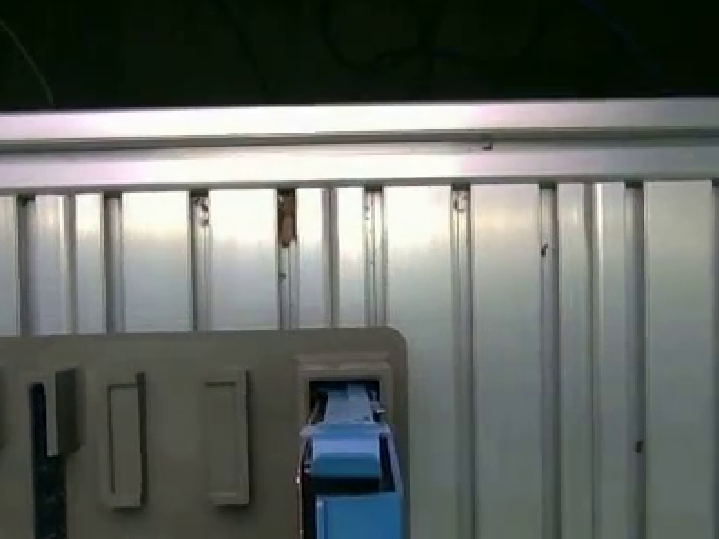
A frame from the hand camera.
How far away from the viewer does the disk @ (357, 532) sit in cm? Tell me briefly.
In camera coordinates, the disk @ (357, 532) has a depth of 16.9cm.
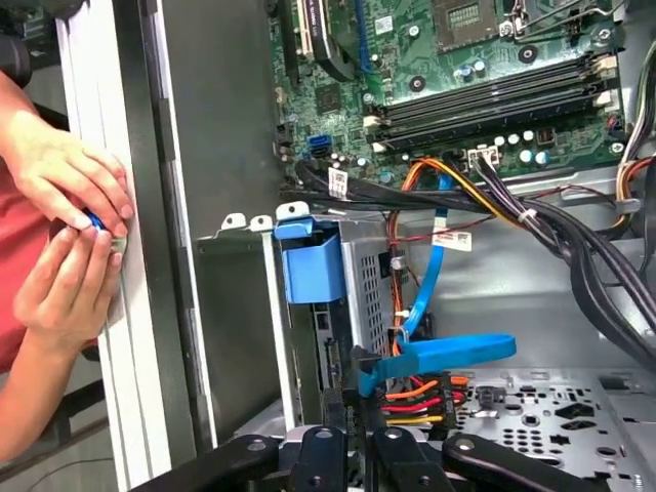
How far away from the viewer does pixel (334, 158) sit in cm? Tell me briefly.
In camera coordinates, pixel (334, 158) has a depth of 32.2cm.
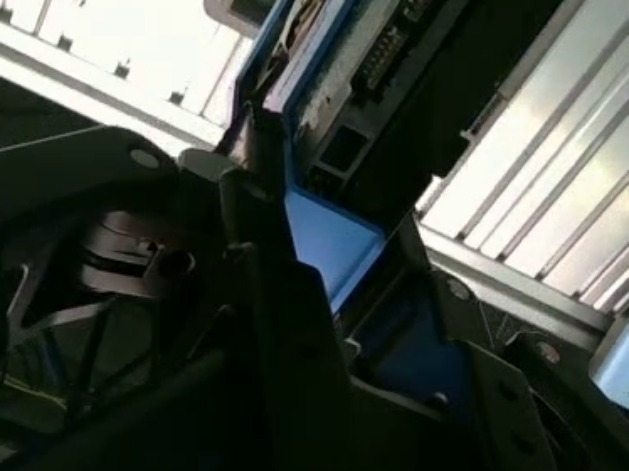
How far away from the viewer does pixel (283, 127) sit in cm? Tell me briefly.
In camera coordinates, pixel (283, 127) has a depth of 14.5cm.
